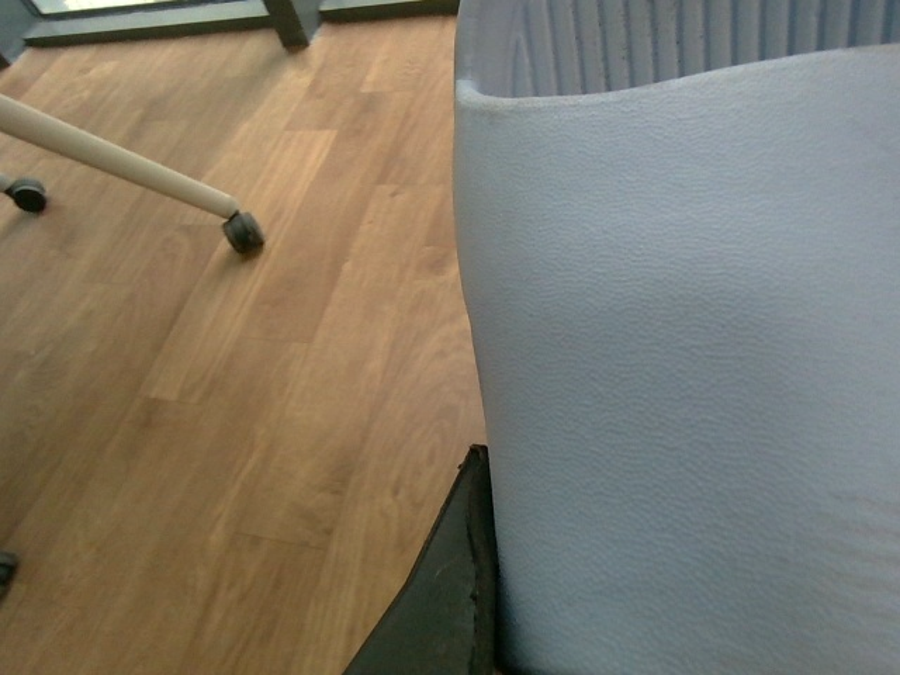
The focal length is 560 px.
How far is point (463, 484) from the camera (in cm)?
6.7
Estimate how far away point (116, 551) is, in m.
0.606
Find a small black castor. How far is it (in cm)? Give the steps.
Position in the image: (245, 235)
Endpoints: (235, 216), (253, 254)
Span in pixels = √((253 − 235)² + (254 − 216)²) = 42 px
Actual span ≈ 6.2 cm
Distance = focal length × actual span ÷ span in pixels = 560 × 6.2 ÷ 42 = 82.7 cm
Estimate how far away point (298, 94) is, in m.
1.078
